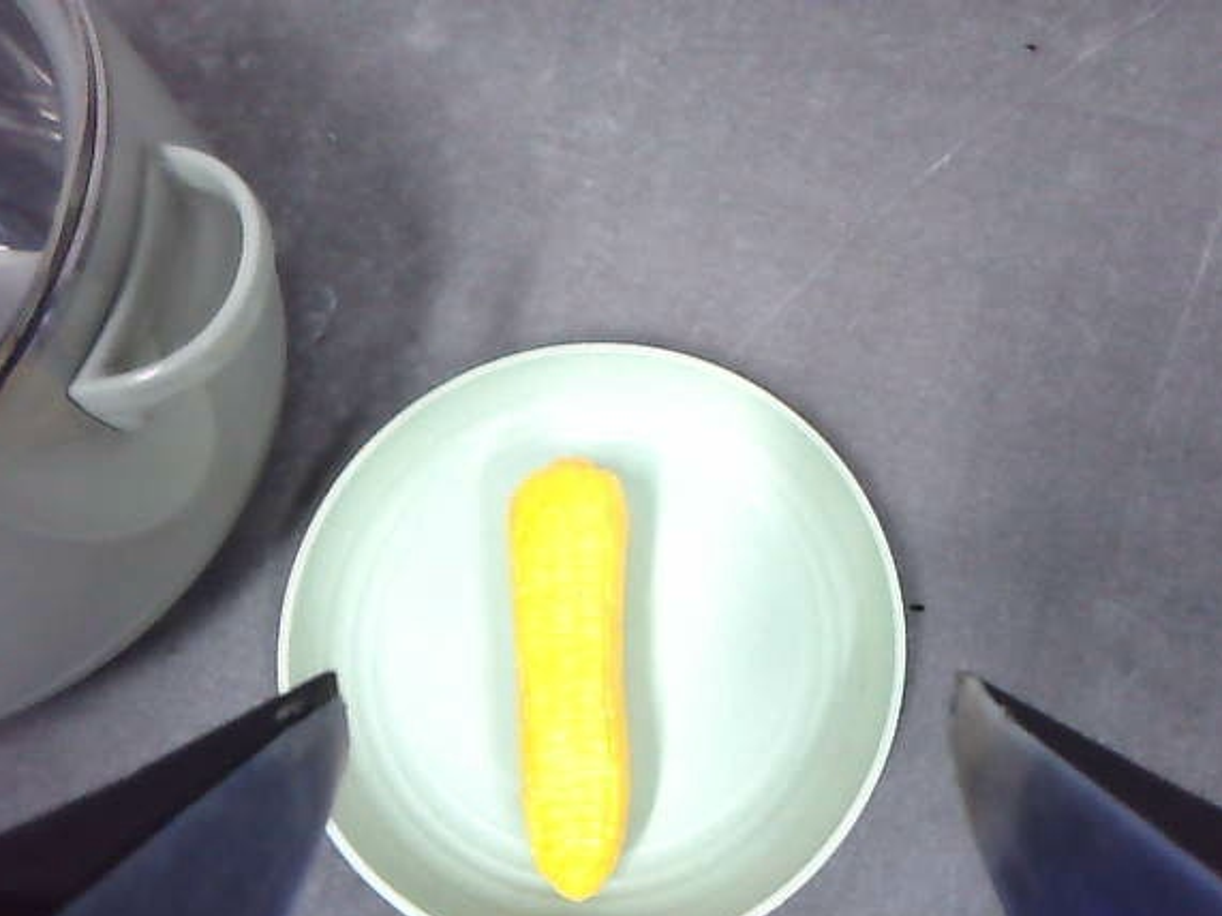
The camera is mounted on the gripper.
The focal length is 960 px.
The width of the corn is 1.3 inches.
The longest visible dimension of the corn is 5.3 inches.
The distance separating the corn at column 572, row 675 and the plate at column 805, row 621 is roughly 3.4 inches.
